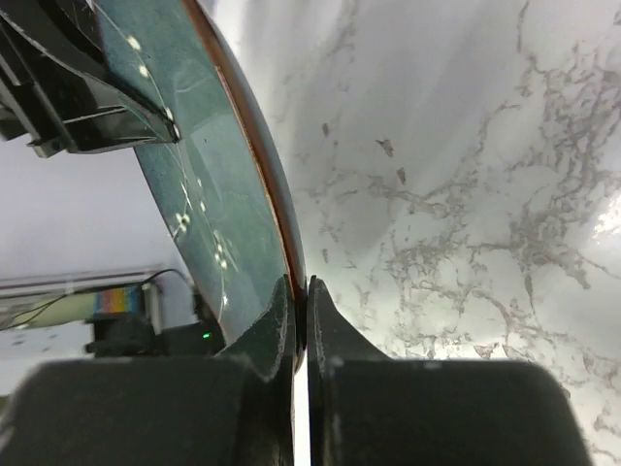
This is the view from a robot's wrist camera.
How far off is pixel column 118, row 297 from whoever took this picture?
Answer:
around 31.9 inches
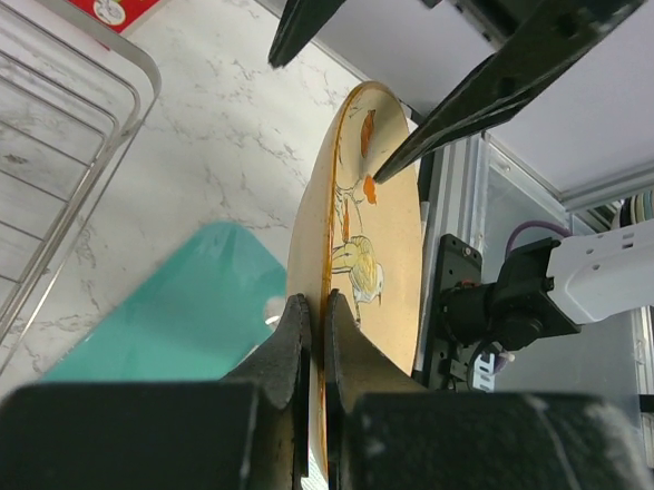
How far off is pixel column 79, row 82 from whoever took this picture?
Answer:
around 13.2 inches
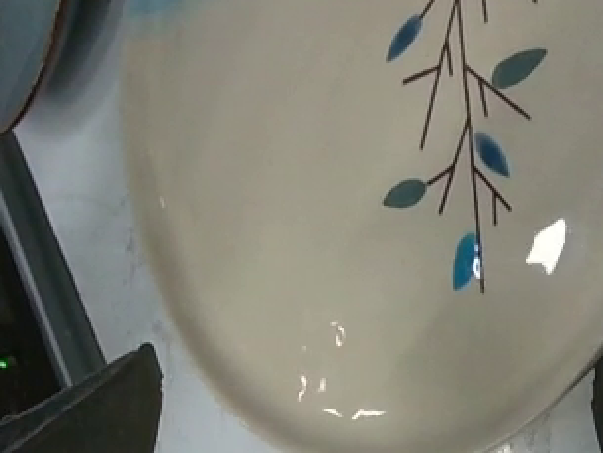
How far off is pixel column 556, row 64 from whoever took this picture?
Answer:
around 5.7 inches
